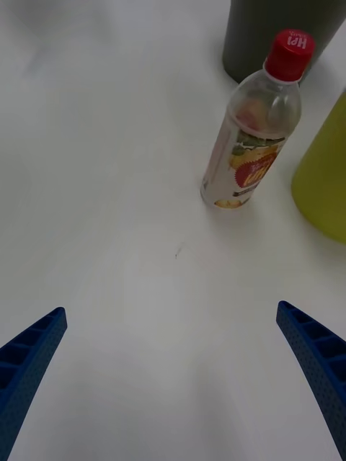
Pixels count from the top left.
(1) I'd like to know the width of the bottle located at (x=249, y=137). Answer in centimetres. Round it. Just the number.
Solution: 6
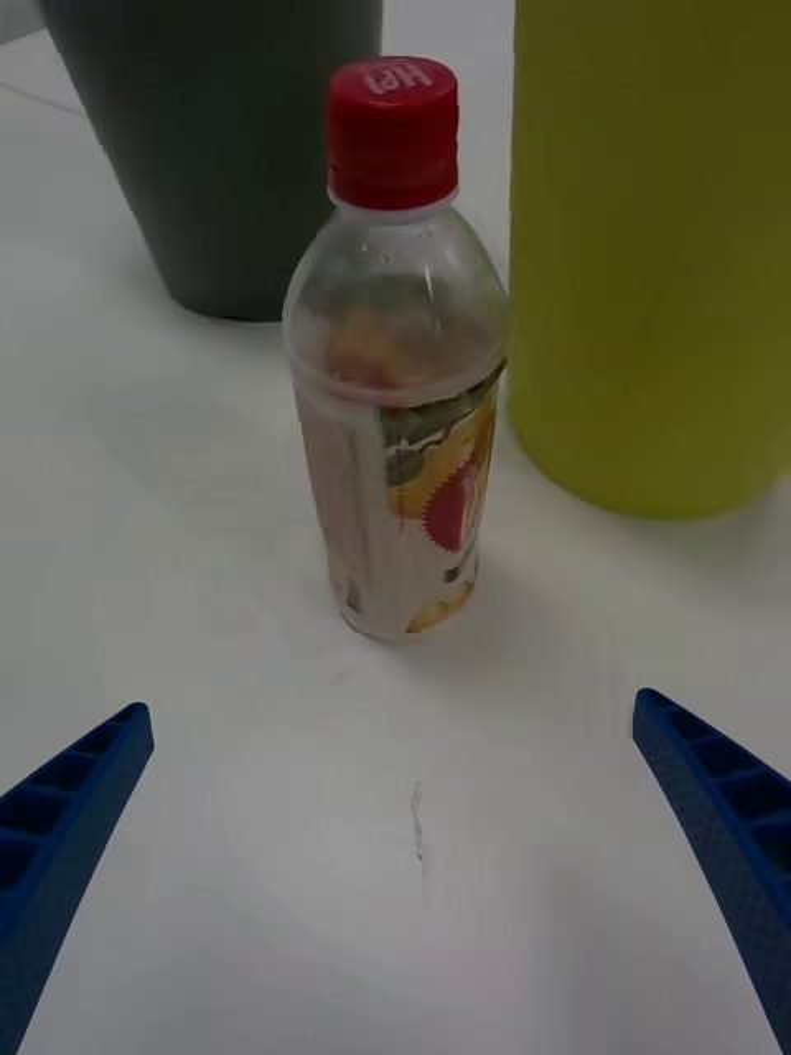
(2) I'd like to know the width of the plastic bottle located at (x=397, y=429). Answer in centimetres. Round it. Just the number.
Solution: 6
